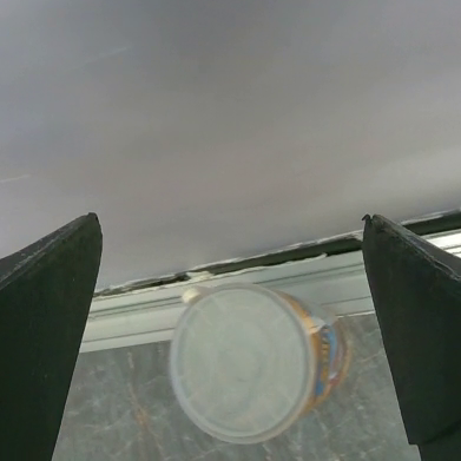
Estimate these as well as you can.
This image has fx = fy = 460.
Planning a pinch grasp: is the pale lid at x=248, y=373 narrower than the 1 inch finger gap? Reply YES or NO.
NO
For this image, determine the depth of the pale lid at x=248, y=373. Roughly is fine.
Approximately 8 inches
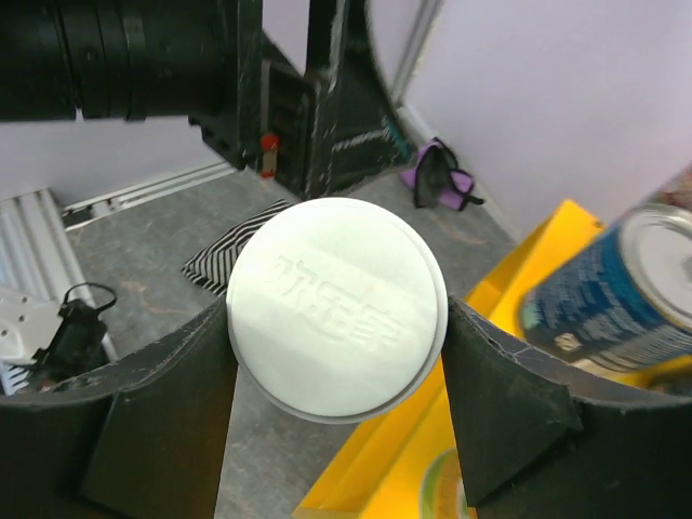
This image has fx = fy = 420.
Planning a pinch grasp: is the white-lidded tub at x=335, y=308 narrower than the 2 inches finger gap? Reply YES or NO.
NO
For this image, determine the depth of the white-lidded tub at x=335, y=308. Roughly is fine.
Approximately 5 inches
